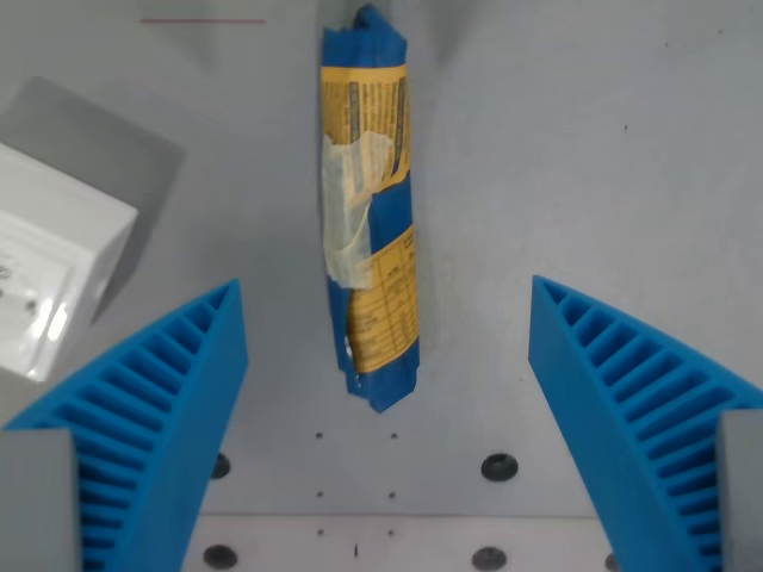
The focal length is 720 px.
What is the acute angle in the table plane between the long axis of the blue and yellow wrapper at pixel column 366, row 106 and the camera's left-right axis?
~86°

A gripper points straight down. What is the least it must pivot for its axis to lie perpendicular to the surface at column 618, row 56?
~0°

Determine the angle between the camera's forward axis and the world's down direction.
~26°

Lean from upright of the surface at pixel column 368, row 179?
~60°

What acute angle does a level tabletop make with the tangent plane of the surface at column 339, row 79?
~52°

